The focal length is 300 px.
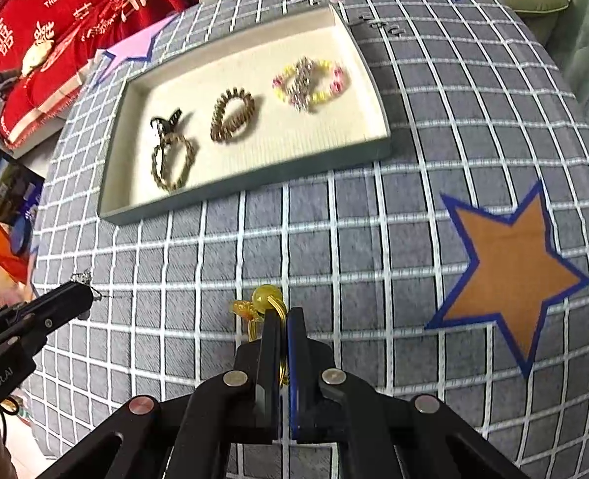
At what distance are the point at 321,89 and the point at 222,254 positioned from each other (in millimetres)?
186

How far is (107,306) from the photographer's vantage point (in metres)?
0.28

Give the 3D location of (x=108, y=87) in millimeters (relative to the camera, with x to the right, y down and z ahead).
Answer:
(-317, -265, 405)

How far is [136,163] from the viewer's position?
0.32 m

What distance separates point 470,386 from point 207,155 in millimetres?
310

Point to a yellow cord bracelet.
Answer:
(261, 300)

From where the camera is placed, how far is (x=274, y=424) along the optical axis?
66 mm

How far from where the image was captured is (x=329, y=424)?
0.07m

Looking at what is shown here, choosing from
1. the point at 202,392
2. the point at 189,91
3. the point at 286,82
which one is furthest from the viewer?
the point at 189,91

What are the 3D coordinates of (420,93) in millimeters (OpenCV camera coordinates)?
(122, -140, 250)

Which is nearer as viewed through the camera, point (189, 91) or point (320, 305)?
point (320, 305)

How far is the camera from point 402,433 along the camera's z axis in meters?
0.06

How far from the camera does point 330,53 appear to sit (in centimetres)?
28.8

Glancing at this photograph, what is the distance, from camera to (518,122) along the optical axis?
8.58 inches

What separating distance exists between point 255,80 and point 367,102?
128mm

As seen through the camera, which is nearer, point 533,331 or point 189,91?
point 533,331

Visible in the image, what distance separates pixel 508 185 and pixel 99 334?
1.402 ft

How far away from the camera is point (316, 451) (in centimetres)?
19.1
